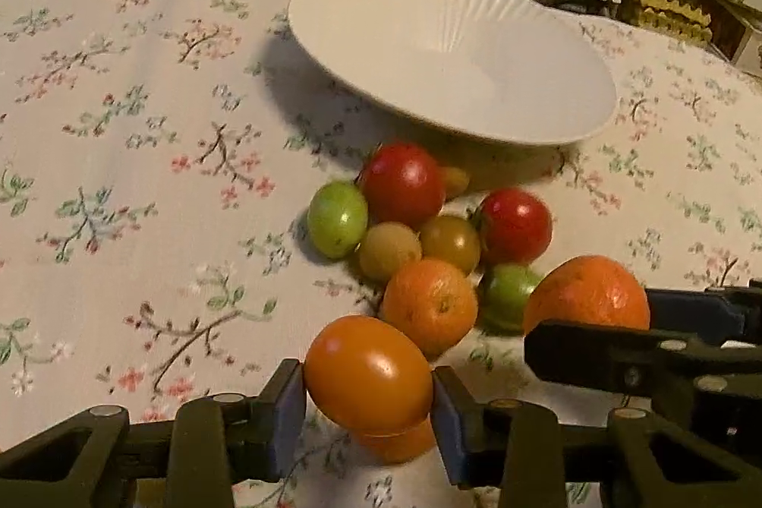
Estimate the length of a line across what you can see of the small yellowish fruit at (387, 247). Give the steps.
Real size ≈ 2.8 cm
Edge pixels: (358, 268), (412, 231)
Apparent size = √((412 - 358)² + (268 - 231)²) = 65 px
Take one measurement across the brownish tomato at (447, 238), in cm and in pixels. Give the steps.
Real size ≈ 2.8 cm
Edge pixels: (421, 227), (481, 253)
Apparent size = √((481 - 421)² + (253 - 227)²) = 65 px
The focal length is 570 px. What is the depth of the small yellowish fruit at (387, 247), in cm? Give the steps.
Distance from the camera = focal length × real size / apparent size = 570 × 2.8 / 65 = 24.6 cm
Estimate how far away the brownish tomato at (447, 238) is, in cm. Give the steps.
Distance from the camera = focal length × real size / apparent size = 570 × 2.8 / 65 = 24.6 cm
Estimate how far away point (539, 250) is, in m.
0.252
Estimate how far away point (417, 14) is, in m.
0.375
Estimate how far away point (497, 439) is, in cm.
10.3
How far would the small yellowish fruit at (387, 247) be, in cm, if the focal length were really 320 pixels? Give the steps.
Distance from the camera = focal length × real size / apparent size = 320 × 2.8 / 65 = 13.8 cm
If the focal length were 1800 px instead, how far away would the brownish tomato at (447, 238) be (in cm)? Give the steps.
Distance from the camera = focal length × real size / apparent size = 1800 × 2.8 / 65 = 77.5 cm
